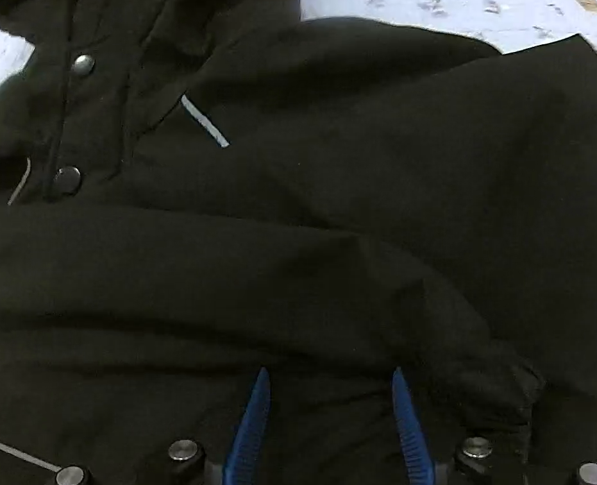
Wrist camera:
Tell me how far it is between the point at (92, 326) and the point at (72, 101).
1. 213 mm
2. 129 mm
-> 2. 129 mm
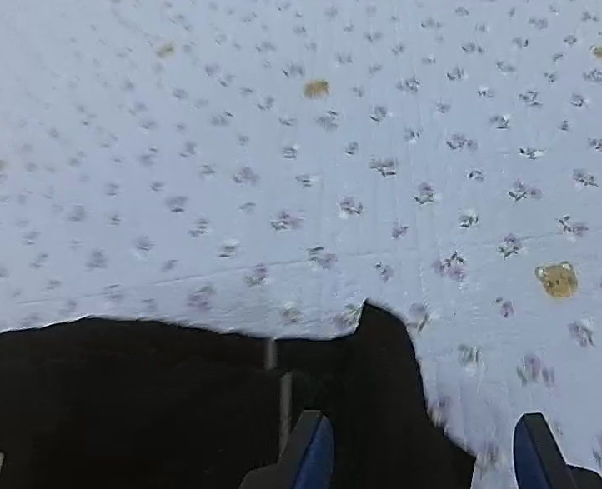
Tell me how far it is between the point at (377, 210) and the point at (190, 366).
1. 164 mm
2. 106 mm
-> 1. 164 mm
